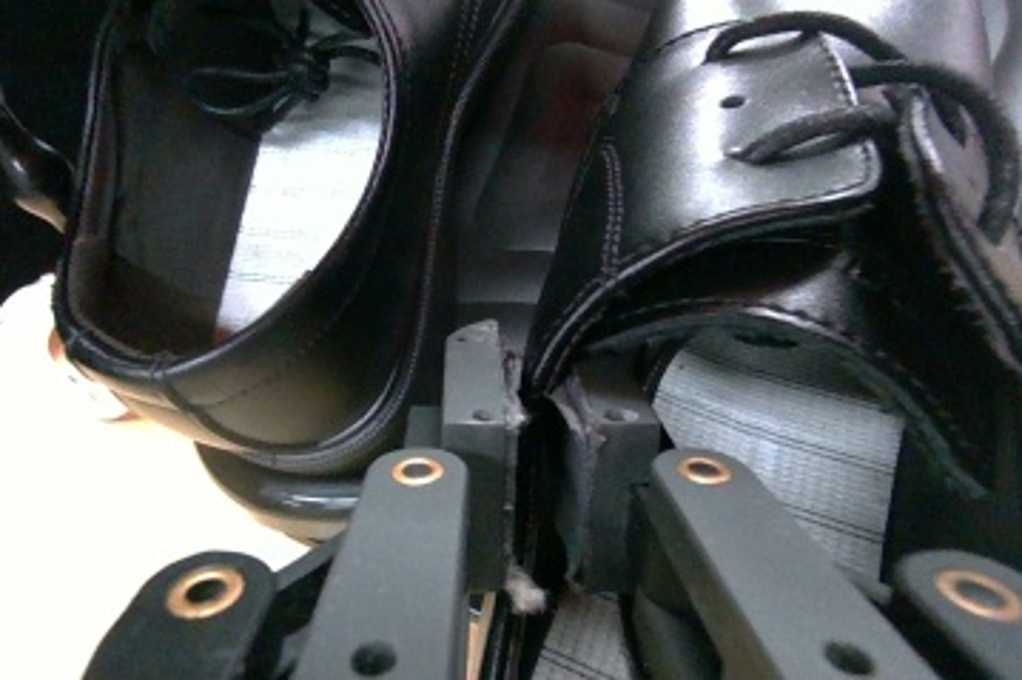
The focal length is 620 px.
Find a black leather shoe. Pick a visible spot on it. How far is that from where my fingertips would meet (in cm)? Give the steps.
Where the fingertips would meet: pixel (523, 377), depth ~ 11.2 cm
Black leather shoe: pixel (286, 391), depth ~ 13.9 cm
Ahead = object depth - fingertip depth = 13.9 - 11.2 = 2.7 cm
Right of the fingertips ~ -5.1 cm
Down from the fingertips ~ 0.5 cm
Straight-line distance = sqrt(ahead**2 + right**2 + down**2) = sqrt(2.7**2 + (-5.1)**2 + 0.5**2) = 5.8 cm
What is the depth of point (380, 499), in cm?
6.6
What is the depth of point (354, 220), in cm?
13.2
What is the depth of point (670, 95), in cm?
10.0
